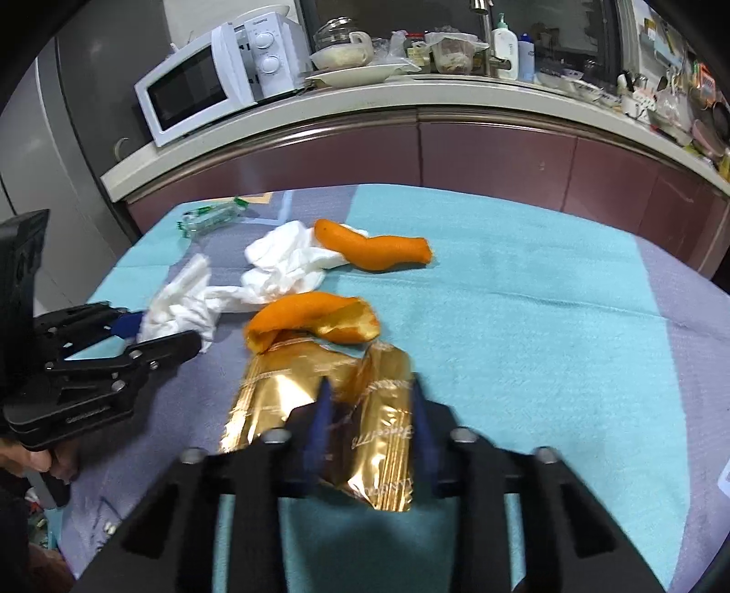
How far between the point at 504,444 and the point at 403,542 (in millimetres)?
60

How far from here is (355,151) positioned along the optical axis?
44.4 centimetres

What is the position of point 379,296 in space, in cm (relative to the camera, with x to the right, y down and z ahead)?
(0.7, -1.2, 16.6)

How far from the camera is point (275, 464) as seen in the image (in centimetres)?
6.7

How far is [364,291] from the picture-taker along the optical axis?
171mm

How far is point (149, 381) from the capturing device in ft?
0.50

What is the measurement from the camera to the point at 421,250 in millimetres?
170

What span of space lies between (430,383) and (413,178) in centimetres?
47.0

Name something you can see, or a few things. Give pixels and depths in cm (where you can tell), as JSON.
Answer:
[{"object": "creased gold foil wrapper", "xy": [284, 385], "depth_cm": 12.8}, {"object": "green-and-clear wrapper", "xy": [210, 217]}]

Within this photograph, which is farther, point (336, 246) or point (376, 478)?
point (336, 246)

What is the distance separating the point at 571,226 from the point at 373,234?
6.48 inches

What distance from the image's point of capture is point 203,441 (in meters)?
0.12

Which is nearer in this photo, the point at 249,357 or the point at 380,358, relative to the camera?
the point at 380,358

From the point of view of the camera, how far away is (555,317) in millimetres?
136

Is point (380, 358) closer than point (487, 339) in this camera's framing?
Yes

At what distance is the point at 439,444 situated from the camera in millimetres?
75

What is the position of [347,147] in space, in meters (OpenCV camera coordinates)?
(-0.035, -0.304, 0.438)

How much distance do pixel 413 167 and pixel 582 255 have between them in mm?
396
